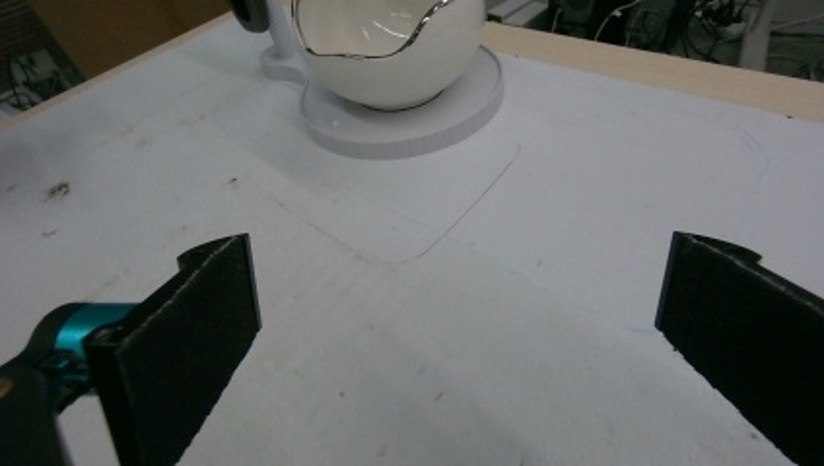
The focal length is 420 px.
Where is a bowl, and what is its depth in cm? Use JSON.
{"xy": [416, 33], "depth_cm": 25.2}
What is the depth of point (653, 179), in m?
0.251
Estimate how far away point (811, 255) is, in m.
0.204
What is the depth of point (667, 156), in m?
0.263
